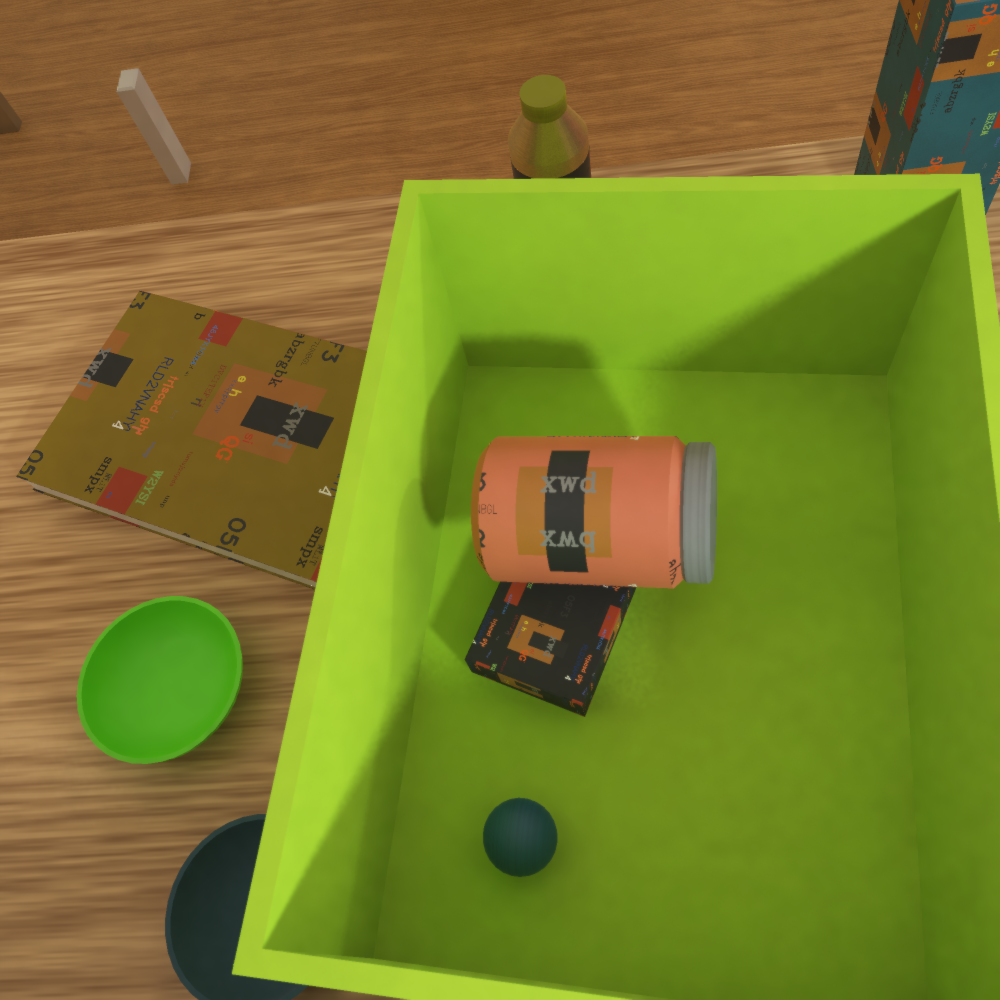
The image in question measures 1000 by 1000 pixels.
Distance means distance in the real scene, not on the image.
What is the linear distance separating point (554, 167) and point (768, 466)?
24.5 centimetres

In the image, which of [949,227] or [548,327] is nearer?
[949,227]

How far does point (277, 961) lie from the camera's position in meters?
0.361

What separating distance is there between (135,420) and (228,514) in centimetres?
11.1

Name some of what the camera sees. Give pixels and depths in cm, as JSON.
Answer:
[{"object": "book", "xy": [208, 434], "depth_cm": 65.8}, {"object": "jar", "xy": [596, 510], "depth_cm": 48.4}]

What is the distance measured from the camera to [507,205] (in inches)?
20.81

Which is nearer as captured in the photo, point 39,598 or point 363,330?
point 39,598

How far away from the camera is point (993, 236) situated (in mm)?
668

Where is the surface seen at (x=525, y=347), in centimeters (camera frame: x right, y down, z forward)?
(1.7, -10.3, 64.8)

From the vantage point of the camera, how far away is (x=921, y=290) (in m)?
0.548

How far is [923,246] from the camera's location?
20.41 inches

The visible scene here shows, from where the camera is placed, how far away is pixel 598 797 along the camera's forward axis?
1.749ft

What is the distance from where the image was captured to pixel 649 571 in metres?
0.490

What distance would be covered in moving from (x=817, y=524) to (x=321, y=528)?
12.21 inches

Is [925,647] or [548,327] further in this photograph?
[548,327]

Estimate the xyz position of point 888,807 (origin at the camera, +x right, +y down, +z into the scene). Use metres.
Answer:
(0.207, 0.164, 0.511)

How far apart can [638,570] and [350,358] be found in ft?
0.935

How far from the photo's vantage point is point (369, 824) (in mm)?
494
